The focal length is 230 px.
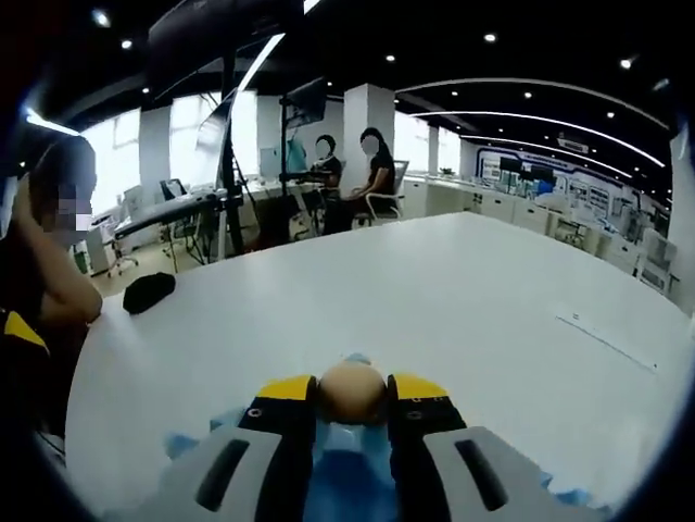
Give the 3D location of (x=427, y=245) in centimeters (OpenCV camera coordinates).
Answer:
(16.2, -5.2, 46.9)

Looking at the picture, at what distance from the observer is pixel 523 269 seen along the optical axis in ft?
1.180

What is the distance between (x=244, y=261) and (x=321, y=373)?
291mm

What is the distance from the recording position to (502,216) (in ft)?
6.768

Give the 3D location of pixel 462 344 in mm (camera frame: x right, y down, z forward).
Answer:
(111, 74, 203)

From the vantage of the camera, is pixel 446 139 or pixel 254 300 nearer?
pixel 254 300

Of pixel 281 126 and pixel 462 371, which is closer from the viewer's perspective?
pixel 462 371

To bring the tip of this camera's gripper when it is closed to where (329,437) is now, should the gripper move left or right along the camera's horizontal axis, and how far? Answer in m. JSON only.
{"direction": "left", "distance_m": 0.022}

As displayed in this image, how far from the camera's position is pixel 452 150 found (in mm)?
5400

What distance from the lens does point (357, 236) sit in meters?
0.515

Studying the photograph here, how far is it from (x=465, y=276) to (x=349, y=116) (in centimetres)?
458.1

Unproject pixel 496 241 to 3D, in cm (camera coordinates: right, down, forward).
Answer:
(37.8, -7.3, 50.8)

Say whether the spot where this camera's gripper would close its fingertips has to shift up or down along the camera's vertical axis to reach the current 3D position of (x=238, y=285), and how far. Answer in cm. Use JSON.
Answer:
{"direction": "up", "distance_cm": 3.2}

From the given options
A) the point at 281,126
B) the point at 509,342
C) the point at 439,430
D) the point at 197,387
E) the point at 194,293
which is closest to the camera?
the point at 439,430

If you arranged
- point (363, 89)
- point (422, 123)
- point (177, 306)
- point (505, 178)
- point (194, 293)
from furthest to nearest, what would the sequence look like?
point (422, 123)
point (505, 178)
point (363, 89)
point (194, 293)
point (177, 306)

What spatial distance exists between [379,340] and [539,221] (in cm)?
246.5

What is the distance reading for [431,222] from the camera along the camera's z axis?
25.88 inches

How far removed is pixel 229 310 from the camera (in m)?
0.252

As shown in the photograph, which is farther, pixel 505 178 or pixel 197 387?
pixel 505 178

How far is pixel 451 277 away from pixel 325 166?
243.1cm

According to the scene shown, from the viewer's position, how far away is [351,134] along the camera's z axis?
389.1cm

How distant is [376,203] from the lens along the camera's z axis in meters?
1.997

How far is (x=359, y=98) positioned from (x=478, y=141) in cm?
405.5

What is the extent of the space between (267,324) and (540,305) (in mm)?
370

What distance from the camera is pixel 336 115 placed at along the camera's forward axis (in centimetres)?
442.8

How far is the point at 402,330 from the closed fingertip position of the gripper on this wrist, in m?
0.109

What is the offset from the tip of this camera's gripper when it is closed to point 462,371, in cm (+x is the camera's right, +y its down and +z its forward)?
(8.6, 3.4, 4.4)
